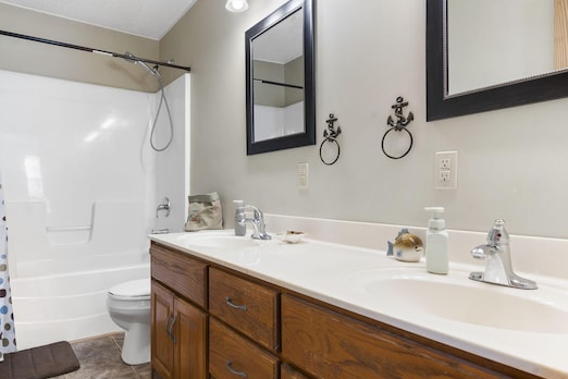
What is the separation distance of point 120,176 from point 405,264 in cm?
268

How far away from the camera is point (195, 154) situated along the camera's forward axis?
2560 mm

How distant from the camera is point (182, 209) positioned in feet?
8.66

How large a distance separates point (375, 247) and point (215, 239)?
822 mm

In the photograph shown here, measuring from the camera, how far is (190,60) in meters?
2.62

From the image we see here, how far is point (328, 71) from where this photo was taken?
1504 mm

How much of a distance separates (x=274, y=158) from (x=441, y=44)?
0.92 m

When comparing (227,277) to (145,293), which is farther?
(145,293)

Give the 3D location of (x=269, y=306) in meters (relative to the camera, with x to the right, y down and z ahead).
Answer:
(-0.04, 0.32, 0.93)

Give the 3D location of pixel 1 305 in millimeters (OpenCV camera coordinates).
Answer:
(-1724, 707, 1996)

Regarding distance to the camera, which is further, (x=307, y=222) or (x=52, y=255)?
(x=52, y=255)

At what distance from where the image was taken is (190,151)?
2612 mm

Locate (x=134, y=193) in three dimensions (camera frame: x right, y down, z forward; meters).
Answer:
(-1.36, 0.04, 3.08)

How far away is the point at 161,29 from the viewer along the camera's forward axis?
3001 mm

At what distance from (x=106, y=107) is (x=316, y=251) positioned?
253 cm

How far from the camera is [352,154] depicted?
140 centimetres

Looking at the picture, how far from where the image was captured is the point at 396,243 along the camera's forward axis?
1119 mm

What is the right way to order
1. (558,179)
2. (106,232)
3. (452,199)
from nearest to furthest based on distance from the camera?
(558,179) < (452,199) < (106,232)

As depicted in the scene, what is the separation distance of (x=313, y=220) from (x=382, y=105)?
21.6 inches

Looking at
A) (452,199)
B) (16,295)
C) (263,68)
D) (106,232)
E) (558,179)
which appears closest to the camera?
(558,179)

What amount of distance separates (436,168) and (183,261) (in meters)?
1.00

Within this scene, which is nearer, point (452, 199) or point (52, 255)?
point (452, 199)

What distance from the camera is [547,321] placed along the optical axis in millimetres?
724
